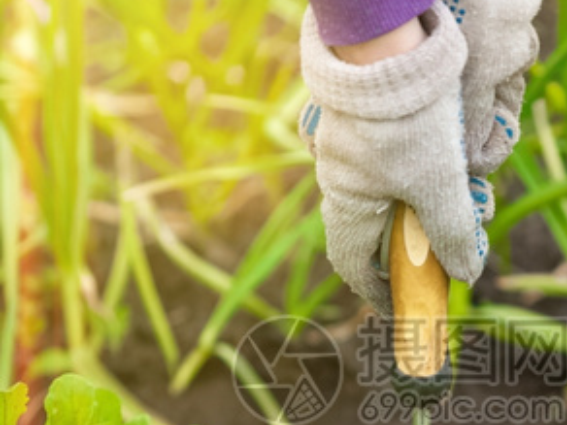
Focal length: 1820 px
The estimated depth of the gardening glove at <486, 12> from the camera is 34.7 inches.
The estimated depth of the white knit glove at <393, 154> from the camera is 33.9 inches.
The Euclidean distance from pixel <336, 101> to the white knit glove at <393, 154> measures 1.4 inches.
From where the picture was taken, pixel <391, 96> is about 33.1 inches away.
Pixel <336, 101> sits 33.5 inches from the camera.
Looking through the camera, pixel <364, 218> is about 35.5 inches away.
